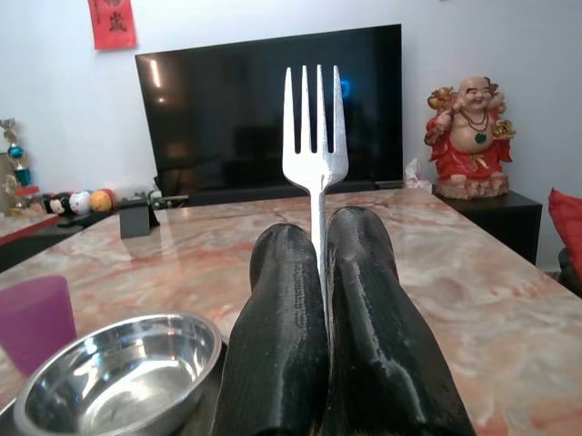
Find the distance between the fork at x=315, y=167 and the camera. 12.3 cm
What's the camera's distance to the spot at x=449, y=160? 143.6 cm
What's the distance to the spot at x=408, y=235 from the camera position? 64.1 cm
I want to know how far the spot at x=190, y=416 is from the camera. 26.3 cm
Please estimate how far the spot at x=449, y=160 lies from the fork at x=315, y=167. 146.3 cm
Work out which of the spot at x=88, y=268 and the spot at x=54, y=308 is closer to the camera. the spot at x=54, y=308
